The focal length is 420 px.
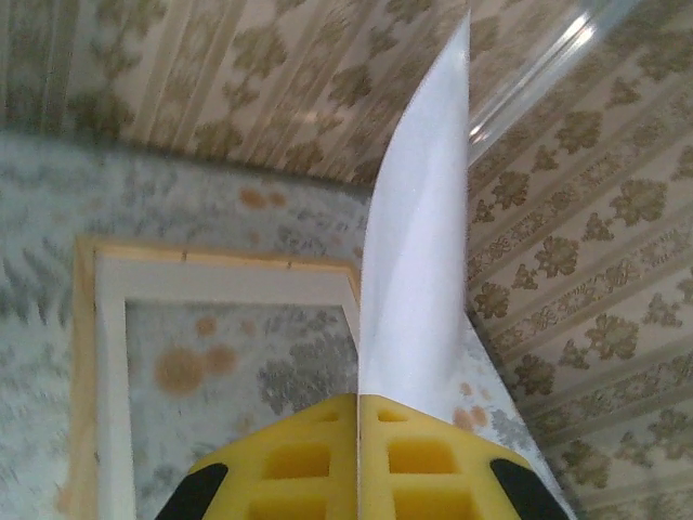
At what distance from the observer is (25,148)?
1.395ft

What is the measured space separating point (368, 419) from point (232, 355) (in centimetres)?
37.4

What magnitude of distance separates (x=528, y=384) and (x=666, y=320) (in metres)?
0.223

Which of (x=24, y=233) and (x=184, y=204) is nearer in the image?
(x=24, y=233)

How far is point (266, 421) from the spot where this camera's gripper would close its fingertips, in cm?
34.3

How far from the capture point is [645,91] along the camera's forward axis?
0.575 meters

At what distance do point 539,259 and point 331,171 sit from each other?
371 mm

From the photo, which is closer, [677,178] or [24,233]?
[24,233]

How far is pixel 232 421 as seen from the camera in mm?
385

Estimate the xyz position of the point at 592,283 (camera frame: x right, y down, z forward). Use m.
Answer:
(0.358, 0.033, 0.618)

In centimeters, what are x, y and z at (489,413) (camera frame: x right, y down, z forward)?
(19.8, 21.6, 59.5)

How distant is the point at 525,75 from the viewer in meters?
0.679

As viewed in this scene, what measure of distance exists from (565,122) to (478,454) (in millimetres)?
714

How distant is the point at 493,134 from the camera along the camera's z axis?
29.14 inches

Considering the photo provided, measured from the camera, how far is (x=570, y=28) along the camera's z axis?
0.628 meters

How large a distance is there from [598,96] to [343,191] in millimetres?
411

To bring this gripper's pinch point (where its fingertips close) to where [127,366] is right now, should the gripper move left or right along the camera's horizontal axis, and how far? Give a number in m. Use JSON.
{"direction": "left", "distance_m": 0.193}

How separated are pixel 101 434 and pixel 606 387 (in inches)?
24.62

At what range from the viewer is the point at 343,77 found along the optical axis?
22.22 inches

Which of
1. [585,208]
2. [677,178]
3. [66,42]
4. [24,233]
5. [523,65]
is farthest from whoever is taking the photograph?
[523,65]

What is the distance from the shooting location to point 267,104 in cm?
55.5

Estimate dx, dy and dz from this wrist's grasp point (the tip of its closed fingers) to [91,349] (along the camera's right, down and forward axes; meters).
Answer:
(-0.217, 0.039, 0.254)

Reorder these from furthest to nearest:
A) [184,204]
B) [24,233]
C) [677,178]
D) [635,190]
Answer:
[635,190]
[677,178]
[184,204]
[24,233]

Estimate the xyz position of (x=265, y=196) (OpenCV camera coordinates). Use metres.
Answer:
(-0.119, -0.090, 0.594)

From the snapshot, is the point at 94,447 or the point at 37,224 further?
the point at 37,224

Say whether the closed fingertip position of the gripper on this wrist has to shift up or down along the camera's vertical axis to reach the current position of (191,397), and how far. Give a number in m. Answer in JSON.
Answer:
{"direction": "down", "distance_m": 0.088}

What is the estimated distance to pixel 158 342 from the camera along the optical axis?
1.278ft
